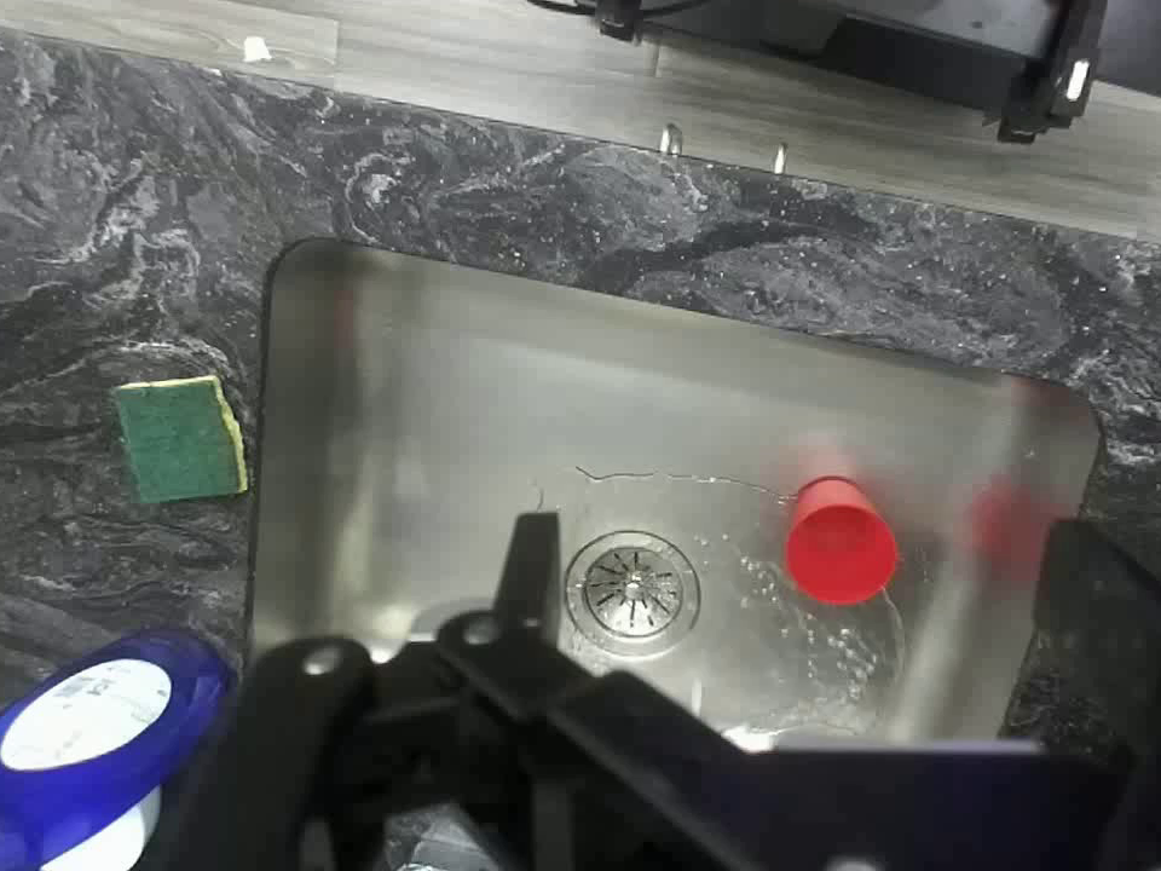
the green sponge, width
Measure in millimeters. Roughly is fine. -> About 82 millimeters.
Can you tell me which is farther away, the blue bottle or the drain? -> The drain.
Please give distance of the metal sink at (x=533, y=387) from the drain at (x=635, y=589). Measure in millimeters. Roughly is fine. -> About 191 millimeters.
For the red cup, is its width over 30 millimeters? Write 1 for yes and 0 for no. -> 1
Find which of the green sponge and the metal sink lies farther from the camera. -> The metal sink.
